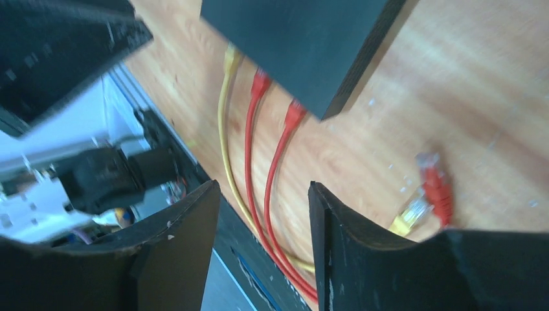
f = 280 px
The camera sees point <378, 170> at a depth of 20.4 cm.
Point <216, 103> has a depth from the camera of 32.7 cm.
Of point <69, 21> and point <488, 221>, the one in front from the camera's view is point <69, 21>.
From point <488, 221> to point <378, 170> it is 7.1 cm.
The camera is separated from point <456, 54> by 14.9 cm.
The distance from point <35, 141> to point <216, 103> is 53.2 cm.
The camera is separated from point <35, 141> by 60.4 cm.
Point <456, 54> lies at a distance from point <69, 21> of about 20.1 cm.
